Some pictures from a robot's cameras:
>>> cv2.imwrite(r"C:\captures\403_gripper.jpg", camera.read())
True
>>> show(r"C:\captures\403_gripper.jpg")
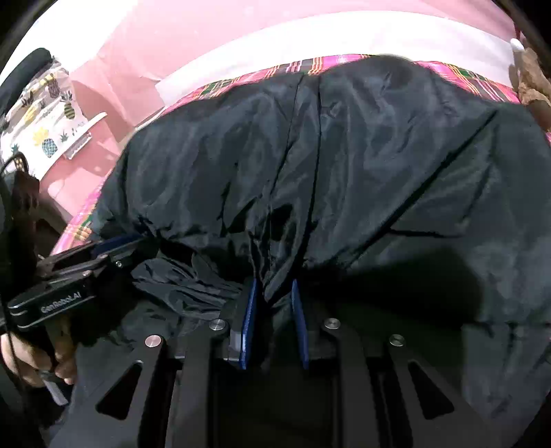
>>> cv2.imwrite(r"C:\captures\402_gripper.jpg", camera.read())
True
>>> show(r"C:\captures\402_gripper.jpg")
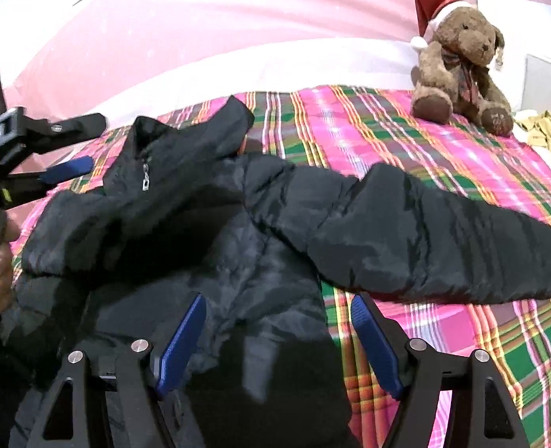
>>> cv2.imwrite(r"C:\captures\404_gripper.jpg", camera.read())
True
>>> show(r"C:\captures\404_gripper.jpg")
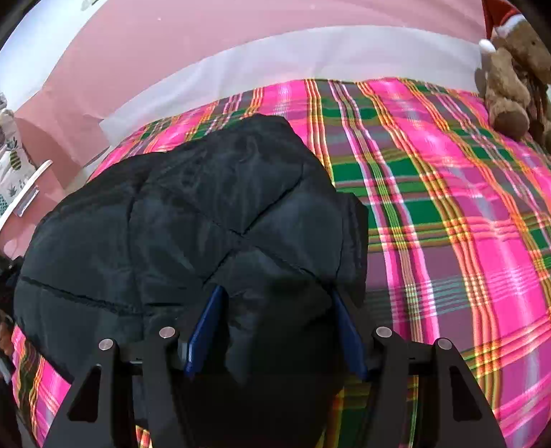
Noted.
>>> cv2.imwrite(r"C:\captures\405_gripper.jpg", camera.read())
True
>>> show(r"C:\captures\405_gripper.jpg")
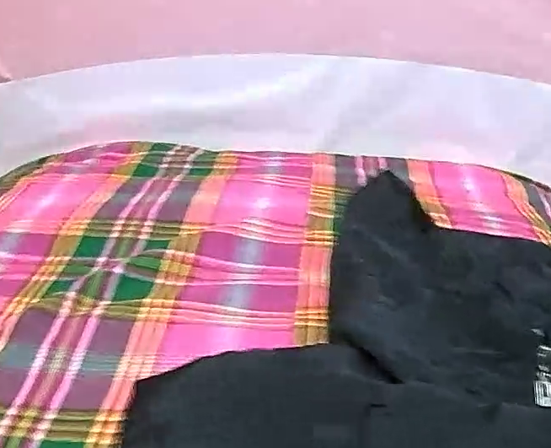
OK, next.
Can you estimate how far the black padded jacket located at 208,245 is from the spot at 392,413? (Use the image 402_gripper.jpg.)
21.1 cm
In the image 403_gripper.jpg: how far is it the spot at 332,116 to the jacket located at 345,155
2.5 cm
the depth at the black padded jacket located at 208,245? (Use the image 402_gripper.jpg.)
22.1 cm
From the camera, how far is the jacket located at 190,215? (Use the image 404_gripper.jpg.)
14.5 cm
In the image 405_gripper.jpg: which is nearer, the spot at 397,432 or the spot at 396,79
the spot at 397,432
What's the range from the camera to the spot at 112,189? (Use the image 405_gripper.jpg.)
63.6 cm
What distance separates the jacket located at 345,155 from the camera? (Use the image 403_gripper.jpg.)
10.1 cm
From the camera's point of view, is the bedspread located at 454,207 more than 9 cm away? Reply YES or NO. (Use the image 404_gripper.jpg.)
YES
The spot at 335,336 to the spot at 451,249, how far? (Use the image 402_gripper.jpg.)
12.4 cm
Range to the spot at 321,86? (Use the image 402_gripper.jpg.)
66.0 cm
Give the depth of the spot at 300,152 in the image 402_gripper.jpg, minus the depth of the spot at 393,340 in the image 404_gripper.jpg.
33.5 cm
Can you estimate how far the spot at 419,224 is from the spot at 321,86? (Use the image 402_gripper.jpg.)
64.0 cm
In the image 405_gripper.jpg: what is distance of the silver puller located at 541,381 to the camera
29.0 cm
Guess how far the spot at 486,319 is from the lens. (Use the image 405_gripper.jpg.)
32.6 cm
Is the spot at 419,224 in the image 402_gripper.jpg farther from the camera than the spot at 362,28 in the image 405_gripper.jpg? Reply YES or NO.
NO
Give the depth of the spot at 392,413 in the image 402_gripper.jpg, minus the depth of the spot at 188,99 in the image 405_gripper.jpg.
-65.3 cm
